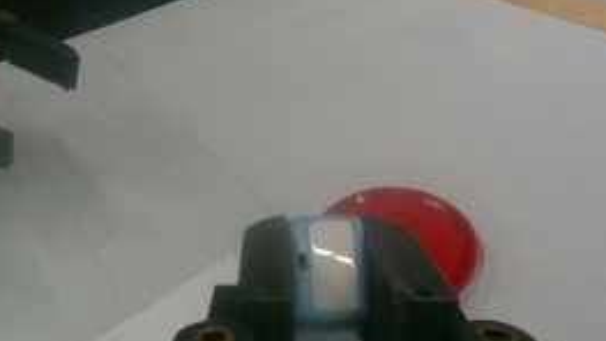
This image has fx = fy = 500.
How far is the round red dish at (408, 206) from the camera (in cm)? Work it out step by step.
Actual size ≈ 6.7 cm
Edges: (361, 191), (477, 262)
Apparent size = sqrt((477 - 361)^2 + (262 - 191)^2) = 136 px
Depth = focal length * actual size / apparent size = 500 * 6.7 / 136 = 24.6 cm
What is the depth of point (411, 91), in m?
0.346
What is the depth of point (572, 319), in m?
0.210
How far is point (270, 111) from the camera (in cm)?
34.9
